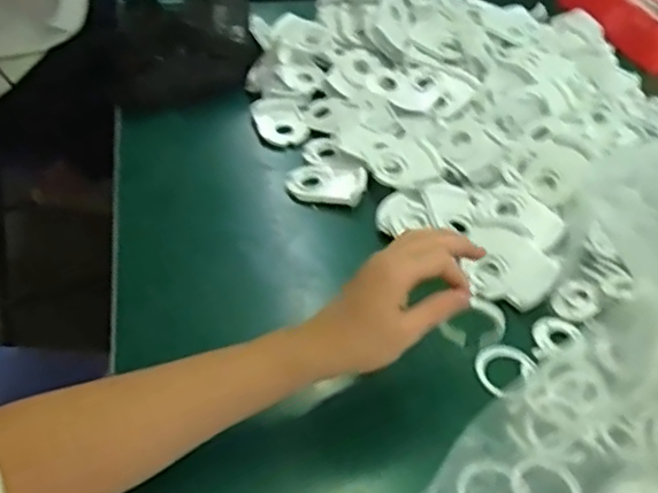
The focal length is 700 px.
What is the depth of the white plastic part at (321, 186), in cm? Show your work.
Endpoints: (284, 184), (367, 187)
True span: about 9.1 cm
Span in the image = sqrt((367 - 284)^2 + (187 - 184)^2) = 83 px
Depth = focal length * true span / span in the image = 700 * 9.1 / 83 = 76.7 cm
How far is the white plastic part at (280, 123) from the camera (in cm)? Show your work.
Endpoints: (253, 124), (307, 124)
True span: about 6.6 cm
Span in the image = 307 - 253 = 54 px
Depth = focal length * true span / span in the image = 700 * 6.6 / 54 = 85.6 cm
